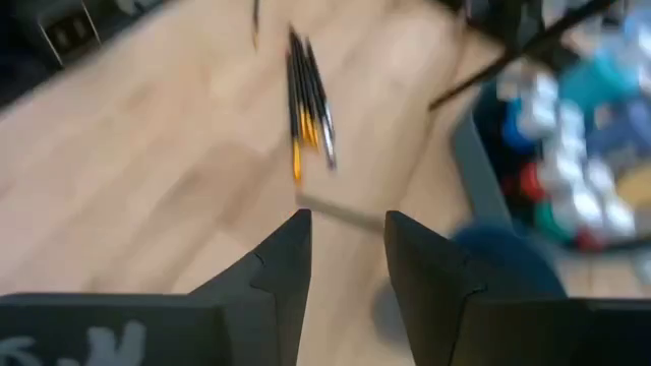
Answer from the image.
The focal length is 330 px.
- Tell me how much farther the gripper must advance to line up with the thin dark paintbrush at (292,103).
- Approx. 0.259 meters.
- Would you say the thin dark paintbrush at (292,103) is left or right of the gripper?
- I'd say left.
